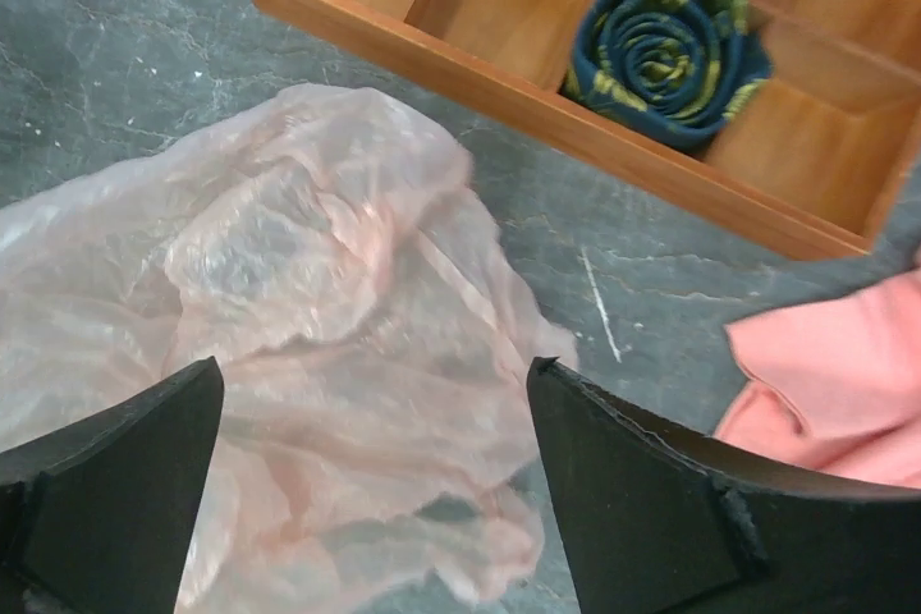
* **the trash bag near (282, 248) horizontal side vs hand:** left
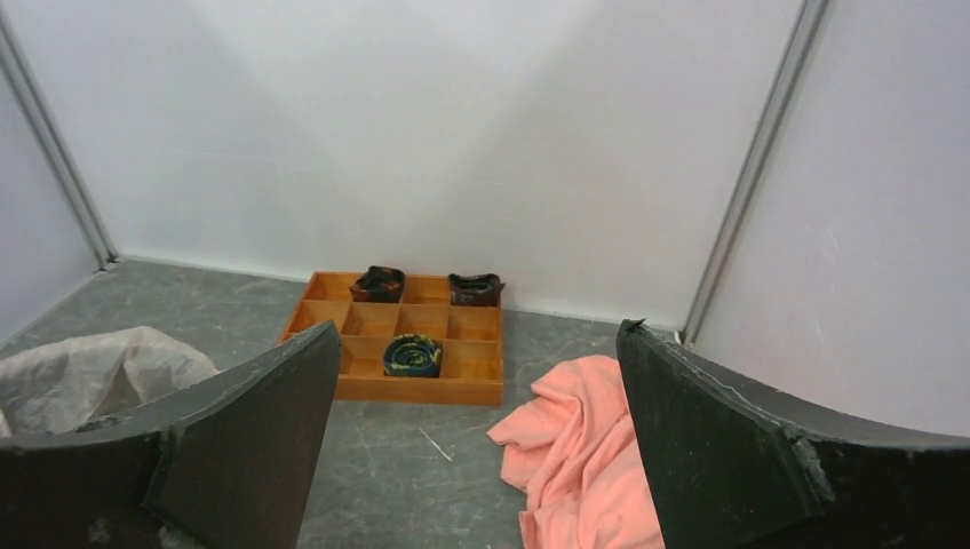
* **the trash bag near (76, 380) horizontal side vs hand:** left
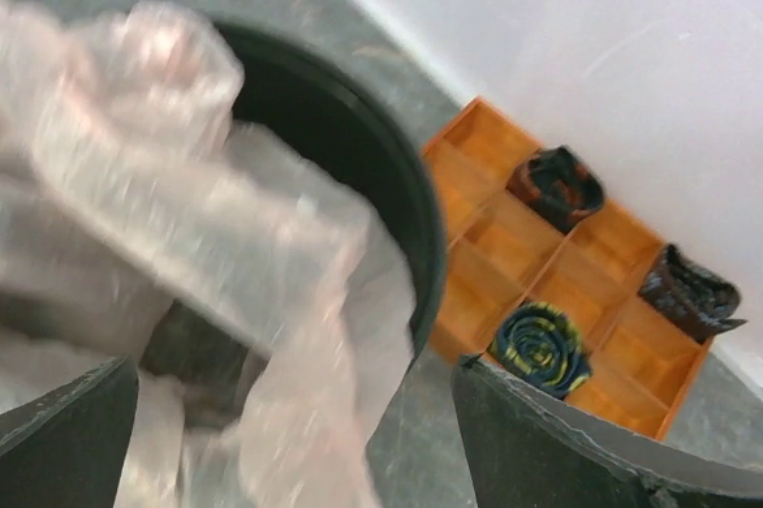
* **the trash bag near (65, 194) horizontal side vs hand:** left
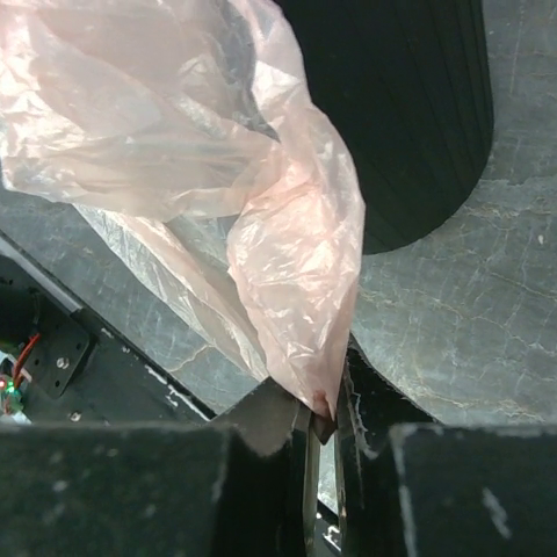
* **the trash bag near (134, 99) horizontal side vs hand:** left
